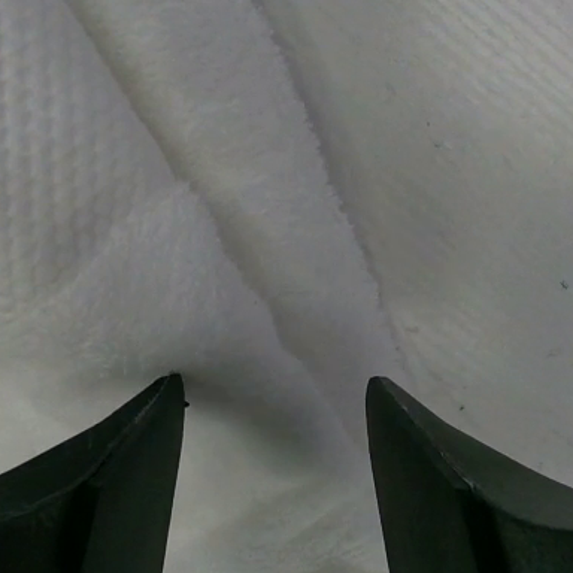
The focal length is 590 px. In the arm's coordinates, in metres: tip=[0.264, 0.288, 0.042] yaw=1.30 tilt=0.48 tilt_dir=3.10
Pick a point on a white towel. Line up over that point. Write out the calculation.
White towel: at (30, 172)
Going straight down, the gripper lands at: (283, 350)
Gap right in the picture ~ -0.058 m
Gap up in the picture ~ 0.053 m
Picture right, in the arm's axes = (cos(yaw), sin(yaw)) = (cos(1.30), sin(1.30)) = (0.267, 0.964)
Picture up, in the arm's axes = (-sin(yaw), cos(yaw)) = (-0.964, 0.267)
Move = gap right * picture right + gap up * picture up = -0.058 * (0.267, 0.964) + 0.053 * (-0.964, 0.267) = (-0.067, -0.042) m
New position = tip + move = (0.264, 0.288) + (-0.067, -0.042) = (0.197, 0.246) m
Length of the move = sqrt((-0.067)**2 + (-0.042)**2) = 0.079 m
Lined up to begin with (within 0.02 m)? 0.079 >= 0.02, so no
